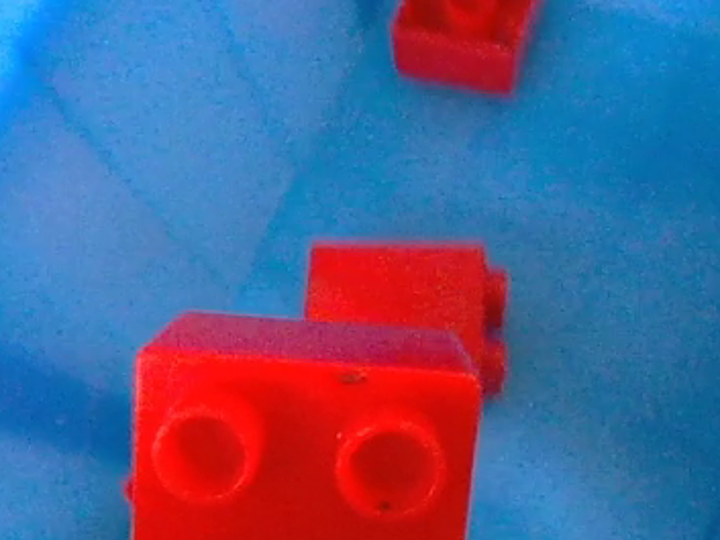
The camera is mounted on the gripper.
- Is the red lego located at (302, 536) more in the foreground than the spot at (663, 335)? Answer yes or no.
- Yes.
- Depth reading at the spot at (400, 449)? Answer in a sentence.
- Relative to the camera, the spot at (400, 449) sits at a depth of 7.1 cm.
- Depth to the spot at (706, 286), please. Answer in a sentence.
- Relative to the camera, the spot at (706, 286) sits at a depth of 19.7 cm.
- In this image, is the spot at (19, 267) over 6 cm away from the camera? Answer yes or no.
- Yes.
- Relative to the camera, is the spot at (433, 382) farther off than the spot at (482, 488)? Answer yes or no.
- No.
